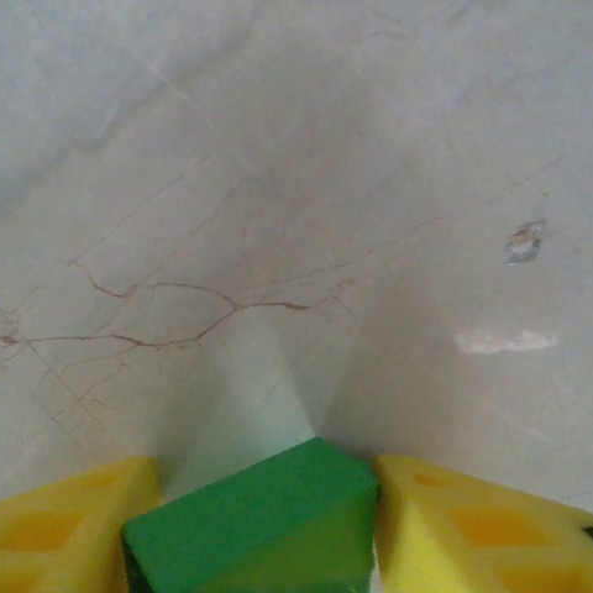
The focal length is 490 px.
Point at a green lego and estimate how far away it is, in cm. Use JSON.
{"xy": [253, 530], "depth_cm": 6.9}
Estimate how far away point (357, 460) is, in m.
0.083
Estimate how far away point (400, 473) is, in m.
0.080
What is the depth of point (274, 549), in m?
0.068
